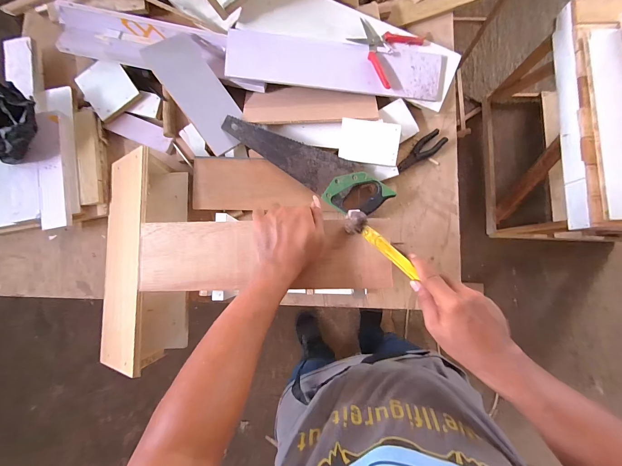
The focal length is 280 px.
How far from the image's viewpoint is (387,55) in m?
0.701

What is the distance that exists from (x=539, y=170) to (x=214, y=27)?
1.288m

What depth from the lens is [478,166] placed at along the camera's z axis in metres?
1.497

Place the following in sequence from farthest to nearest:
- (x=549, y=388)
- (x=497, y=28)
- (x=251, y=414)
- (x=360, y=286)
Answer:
(x=497, y=28), (x=251, y=414), (x=360, y=286), (x=549, y=388)

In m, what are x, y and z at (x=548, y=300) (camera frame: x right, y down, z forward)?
(1.150, 0.326, 1.375)

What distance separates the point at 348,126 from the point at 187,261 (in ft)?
1.580

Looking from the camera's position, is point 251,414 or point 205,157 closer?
point 205,157

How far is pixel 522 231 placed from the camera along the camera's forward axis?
1.410 m

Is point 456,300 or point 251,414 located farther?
point 251,414

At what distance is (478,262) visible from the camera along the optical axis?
1.442m

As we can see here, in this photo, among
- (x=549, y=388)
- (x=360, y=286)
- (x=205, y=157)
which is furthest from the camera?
(x=205, y=157)

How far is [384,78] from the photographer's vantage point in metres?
0.702

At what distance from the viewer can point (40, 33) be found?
0.797 meters

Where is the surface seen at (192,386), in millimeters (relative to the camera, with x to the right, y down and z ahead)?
(-126, 163, 302)

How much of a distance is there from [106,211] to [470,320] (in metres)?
0.844

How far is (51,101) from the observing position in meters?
0.753

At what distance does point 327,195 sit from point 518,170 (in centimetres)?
137.3

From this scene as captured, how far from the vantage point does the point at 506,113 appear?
148.8 centimetres

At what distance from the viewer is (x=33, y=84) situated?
0.757m

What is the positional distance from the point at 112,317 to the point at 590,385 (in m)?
1.926

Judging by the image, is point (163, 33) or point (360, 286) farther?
point (163, 33)

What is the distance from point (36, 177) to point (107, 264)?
28.3cm

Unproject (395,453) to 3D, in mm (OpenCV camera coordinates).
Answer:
(81, 211, 272)
